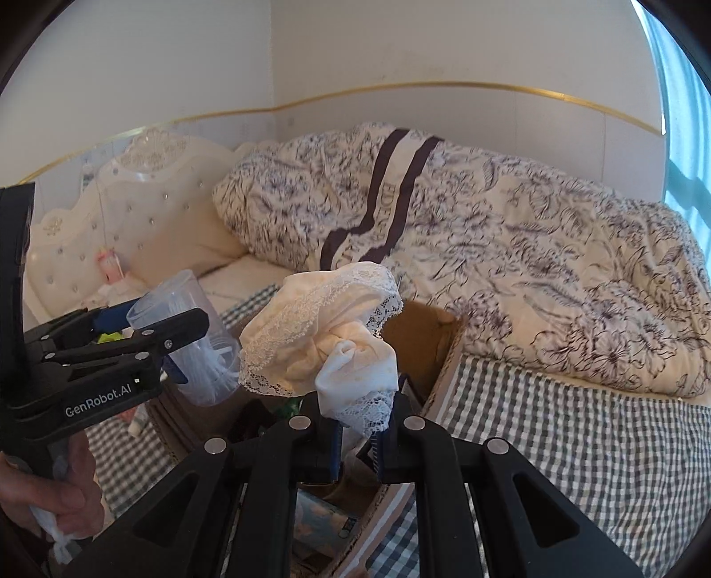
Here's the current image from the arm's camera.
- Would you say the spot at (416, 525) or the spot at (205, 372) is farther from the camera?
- The spot at (416, 525)
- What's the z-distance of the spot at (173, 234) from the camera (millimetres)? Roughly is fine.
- 760 millimeters
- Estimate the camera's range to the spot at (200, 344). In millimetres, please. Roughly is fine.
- 160 millimeters
